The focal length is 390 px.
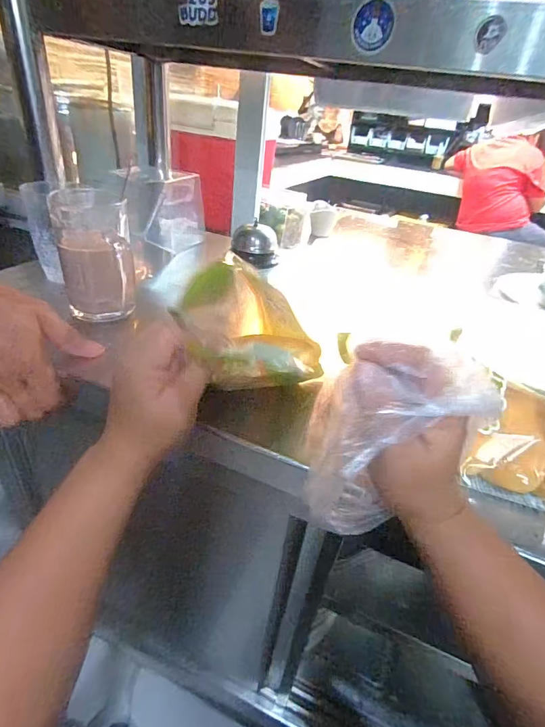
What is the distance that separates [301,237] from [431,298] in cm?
45.1

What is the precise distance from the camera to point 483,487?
30.5cm

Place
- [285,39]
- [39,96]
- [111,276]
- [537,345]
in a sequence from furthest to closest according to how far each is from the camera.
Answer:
1. [285,39]
2. [537,345]
3. [39,96]
4. [111,276]

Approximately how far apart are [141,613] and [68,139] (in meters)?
1.169

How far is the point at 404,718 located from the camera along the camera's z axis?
0.701m

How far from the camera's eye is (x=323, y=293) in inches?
35.85

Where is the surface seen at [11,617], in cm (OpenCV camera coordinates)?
(-14.4, 14.0, 21.8)

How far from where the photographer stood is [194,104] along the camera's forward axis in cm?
84.6

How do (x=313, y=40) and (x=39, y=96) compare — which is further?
(x=313, y=40)

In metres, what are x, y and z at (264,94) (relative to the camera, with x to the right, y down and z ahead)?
(-0.014, -0.463, 0.676)

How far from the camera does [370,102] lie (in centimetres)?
62.9

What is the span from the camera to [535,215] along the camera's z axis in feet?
7.224

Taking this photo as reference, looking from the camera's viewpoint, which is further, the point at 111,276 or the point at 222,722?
the point at 222,722

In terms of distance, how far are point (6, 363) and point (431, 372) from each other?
0.347 m

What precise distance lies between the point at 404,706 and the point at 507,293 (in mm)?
792

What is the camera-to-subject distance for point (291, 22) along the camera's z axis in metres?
0.664

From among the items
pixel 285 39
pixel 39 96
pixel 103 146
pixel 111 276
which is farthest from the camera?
pixel 103 146

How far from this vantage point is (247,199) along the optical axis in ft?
2.559

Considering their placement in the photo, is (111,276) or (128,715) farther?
(128,715)

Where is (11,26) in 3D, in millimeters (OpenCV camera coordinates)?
(-300, -388, 453)

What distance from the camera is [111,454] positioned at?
25.8 cm

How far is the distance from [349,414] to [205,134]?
0.878 m

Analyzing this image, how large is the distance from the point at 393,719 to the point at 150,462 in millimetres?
785
